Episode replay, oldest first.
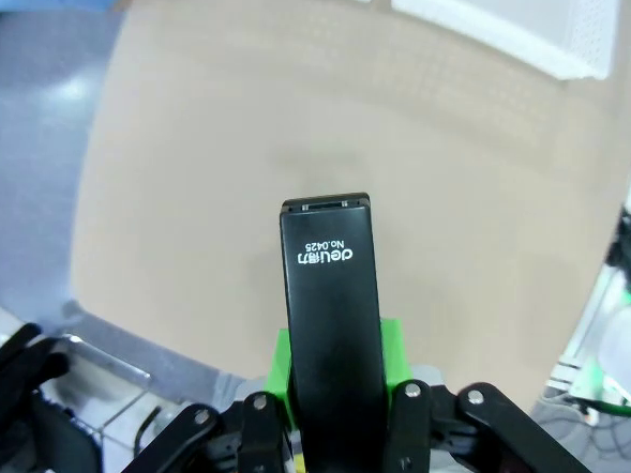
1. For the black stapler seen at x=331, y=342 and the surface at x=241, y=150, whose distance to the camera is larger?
surface at x=241, y=150
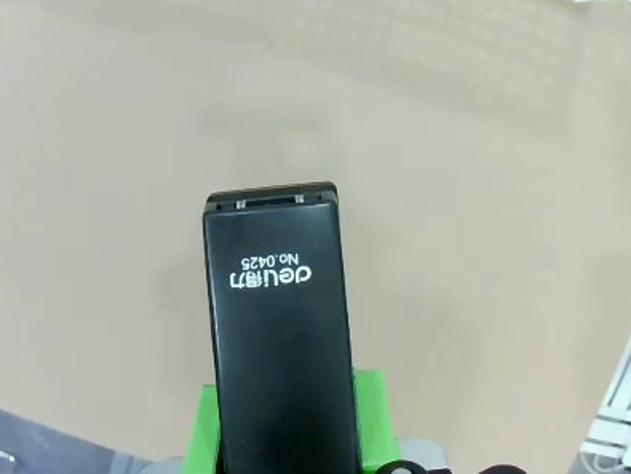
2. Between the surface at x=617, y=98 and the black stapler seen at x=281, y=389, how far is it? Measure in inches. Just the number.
14.6
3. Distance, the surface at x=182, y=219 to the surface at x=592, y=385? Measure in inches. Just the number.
13.3
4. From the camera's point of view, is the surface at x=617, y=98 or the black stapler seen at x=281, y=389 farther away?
surface at x=617, y=98
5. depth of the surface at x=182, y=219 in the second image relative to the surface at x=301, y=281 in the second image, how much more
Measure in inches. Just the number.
10.8
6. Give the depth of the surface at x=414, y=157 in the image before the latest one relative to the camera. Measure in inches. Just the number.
14.1
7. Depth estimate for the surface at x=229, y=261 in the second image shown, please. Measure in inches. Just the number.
4.5
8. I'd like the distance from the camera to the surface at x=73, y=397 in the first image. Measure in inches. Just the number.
61.0
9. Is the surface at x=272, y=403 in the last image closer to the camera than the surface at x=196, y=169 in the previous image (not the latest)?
yes
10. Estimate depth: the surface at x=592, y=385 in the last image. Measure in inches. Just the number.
16.4
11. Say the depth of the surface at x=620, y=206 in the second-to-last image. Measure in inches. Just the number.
13.4
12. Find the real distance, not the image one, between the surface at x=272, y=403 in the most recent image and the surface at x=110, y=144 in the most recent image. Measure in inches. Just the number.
12.3
